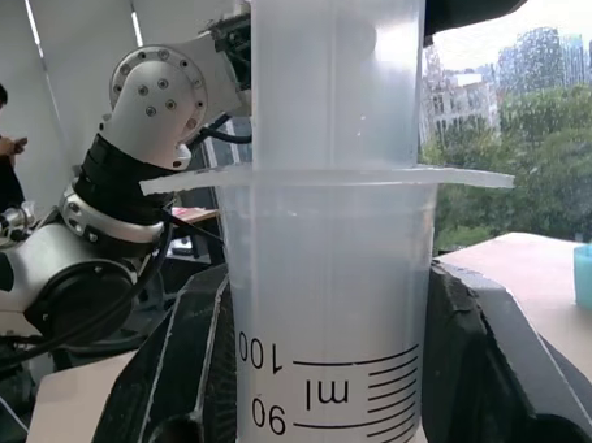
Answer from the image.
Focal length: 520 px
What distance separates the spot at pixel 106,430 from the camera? Approximately 5.8 cm.
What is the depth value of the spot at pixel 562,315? Its depth is about 52.7 cm.
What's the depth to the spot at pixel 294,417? Roughly 7.9 cm from the viewpoint.
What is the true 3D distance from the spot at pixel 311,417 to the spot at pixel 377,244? Around 2.9 cm.
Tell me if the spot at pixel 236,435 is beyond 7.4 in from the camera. No
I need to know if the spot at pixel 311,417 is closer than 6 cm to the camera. No
